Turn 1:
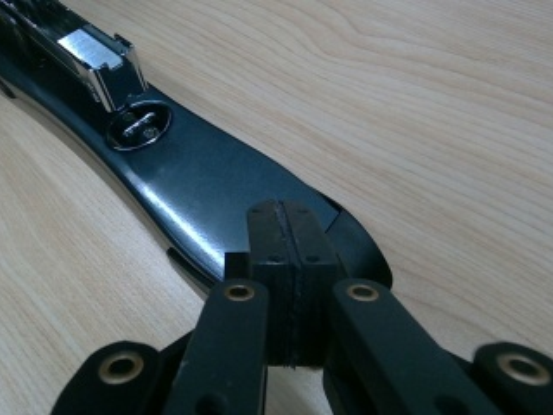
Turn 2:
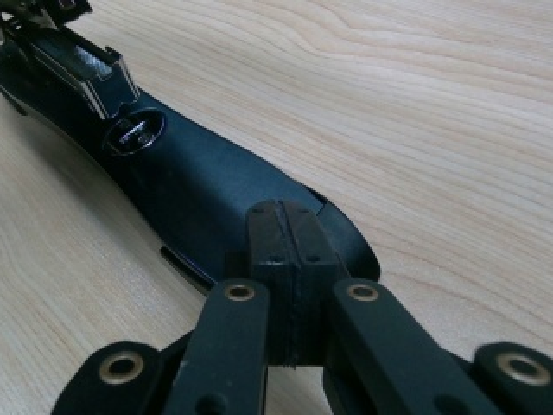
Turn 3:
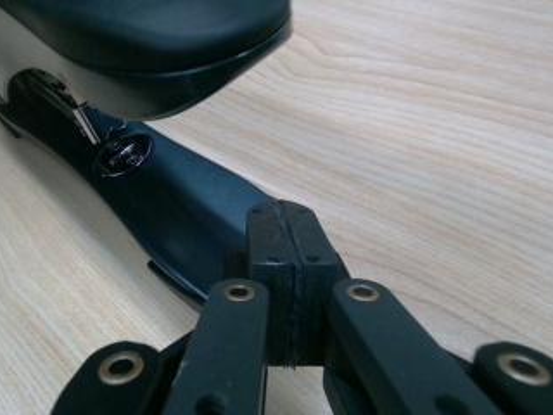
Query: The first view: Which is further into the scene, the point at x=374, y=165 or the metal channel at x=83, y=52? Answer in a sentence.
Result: Depth comparison of the point at x=374, y=165 and the metal channel at x=83, y=52: the farther is the point at x=374, y=165.
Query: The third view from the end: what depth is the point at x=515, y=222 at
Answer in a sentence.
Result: The depth of the point at x=515, y=222 is 13.8 cm.
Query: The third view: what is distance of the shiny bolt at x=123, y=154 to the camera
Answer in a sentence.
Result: Measured from the camera, the shiny bolt at x=123, y=154 is 16.2 cm away.
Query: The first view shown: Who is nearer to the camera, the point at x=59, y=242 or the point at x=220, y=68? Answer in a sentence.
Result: Between the point at x=59, y=242 and the point at x=220, y=68, the one that comes first in depth is the point at x=59, y=242.
